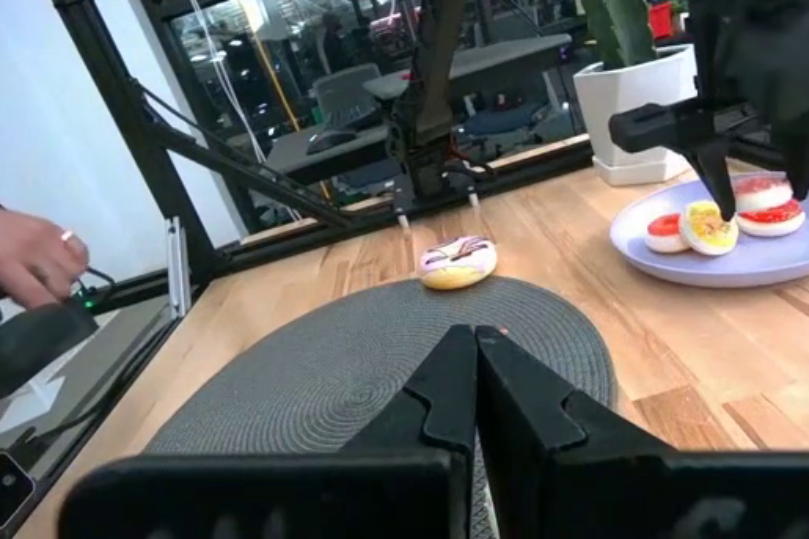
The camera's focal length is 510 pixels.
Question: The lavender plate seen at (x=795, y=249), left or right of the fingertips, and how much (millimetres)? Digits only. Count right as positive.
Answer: +277

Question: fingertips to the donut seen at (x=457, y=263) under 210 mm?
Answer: no

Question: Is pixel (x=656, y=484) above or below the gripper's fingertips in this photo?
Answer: below

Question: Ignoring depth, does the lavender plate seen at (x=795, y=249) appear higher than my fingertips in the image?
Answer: yes

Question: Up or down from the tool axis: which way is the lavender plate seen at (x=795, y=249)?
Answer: down

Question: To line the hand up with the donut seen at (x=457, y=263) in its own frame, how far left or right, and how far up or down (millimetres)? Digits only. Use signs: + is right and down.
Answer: +15, +123

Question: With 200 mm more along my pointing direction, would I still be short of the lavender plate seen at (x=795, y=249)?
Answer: yes

